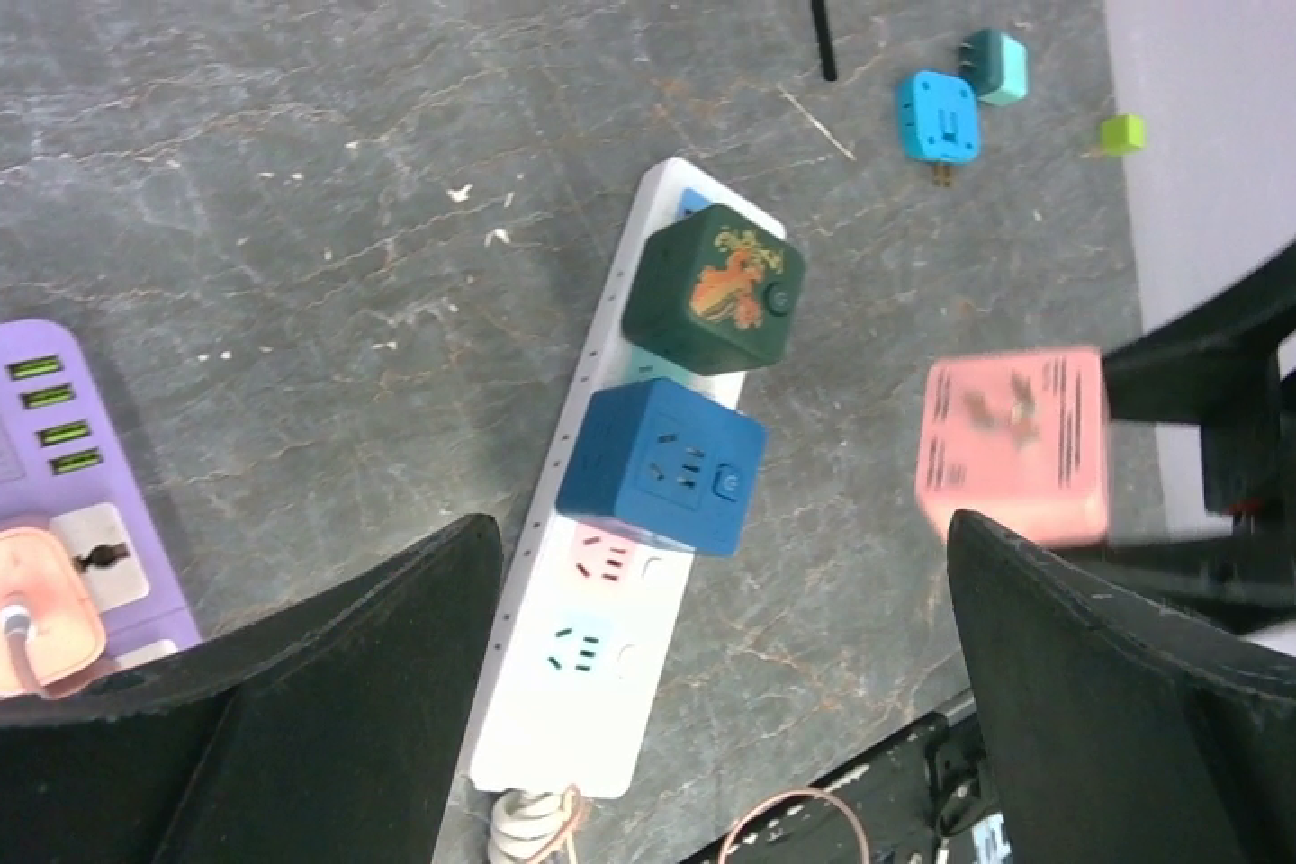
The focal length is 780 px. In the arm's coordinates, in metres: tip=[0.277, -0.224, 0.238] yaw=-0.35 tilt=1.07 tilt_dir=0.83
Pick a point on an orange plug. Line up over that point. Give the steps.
Orange plug: at (15, 571)
Going straight down, the gripper lands at: (420, 506)
Gap right in the image ≈ -0.121 m
Gap up in the image ≈ -0.013 m
Image right, in the arm's axes = (cos(yaw), sin(yaw)) = (cos(-0.35), sin(-0.35)) = (0.939, -0.343)
Image up, in the arm's axes = (-sin(yaw), cos(yaw)) = (0.343, 0.939)
Move = gap right · image right + gap up · image up = -0.121 · (0.939, -0.343) + (-0.013) · (0.343, 0.939) = (-0.118, 0.029) m
Target = tip + move = (0.277, -0.224) + (-0.118, 0.029) = (0.159, -0.195) m
Length of the move = √((-0.118)² + 0.029²) = 0.122 m
Lined up already (within 0.02 m)? 0.122 ≥ 0.02, so no
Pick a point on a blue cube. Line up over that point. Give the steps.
Blue cube: at (663, 468)
Going straight down, the gripper lands at: (420, 506)
Gap right in the image ≈ 0.069 m
Gap up in the image ≈ 0.015 m
Image right, in the arm's axes = (cos(yaw), sin(yaw)) = (cos(-0.35), sin(-0.35)) = (0.939, -0.343)
Image up, in the arm's axes = (-sin(yaw), cos(yaw)) = (0.343, 0.939)
Move = gap right · image right + gap up · image up = 0.069 · (0.939, -0.343) + 0.015 · (0.343, 0.939) = (0.070, -0.010) m
Target = tip + move = (0.277, -0.224) + (0.070, -0.010) = (0.347, -0.234) m
Length of the move = √(0.070² + (-0.010)²) = 0.071 m
Lined up already (within 0.02 m)? 0.071 ≥ 0.02, so no
